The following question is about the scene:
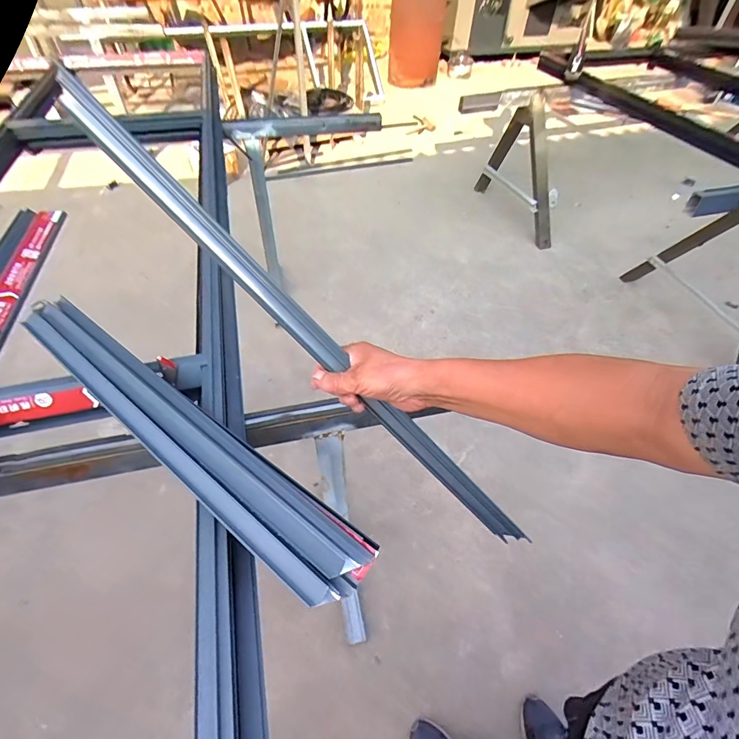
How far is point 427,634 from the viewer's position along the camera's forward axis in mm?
1198

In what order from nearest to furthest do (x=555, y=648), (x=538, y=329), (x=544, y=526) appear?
(x=555, y=648)
(x=544, y=526)
(x=538, y=329)

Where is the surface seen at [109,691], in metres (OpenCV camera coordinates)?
(-0.681, 0.844, 1.070)

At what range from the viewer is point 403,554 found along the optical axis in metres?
1.329

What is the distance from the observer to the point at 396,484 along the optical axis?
150.4cm

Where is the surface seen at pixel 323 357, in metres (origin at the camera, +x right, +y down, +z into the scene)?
(-0.057, -0.014, 0.498)

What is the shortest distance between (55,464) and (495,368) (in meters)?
0.653

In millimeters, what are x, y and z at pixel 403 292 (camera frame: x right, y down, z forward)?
(174, -395, 2096)

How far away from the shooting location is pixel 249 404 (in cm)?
171.0

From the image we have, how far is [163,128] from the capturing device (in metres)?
1.305

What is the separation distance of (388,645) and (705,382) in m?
1.176

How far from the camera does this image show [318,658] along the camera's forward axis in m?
1.108

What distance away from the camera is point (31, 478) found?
0.617 m

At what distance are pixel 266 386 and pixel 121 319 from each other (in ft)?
4.193

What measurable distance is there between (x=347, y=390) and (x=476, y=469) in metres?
1.159

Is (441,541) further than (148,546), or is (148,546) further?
(441,541)

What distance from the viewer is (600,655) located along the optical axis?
3.702 ft

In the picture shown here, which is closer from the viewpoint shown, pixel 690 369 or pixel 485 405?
pixel 690 369

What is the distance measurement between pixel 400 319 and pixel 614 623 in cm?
140.2

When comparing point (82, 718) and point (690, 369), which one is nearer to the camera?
point (690, 369)

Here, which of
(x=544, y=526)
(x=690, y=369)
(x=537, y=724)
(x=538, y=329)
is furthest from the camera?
(x=538, y=329)

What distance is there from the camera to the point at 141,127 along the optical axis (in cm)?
128.0

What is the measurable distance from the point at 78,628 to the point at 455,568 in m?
1.120
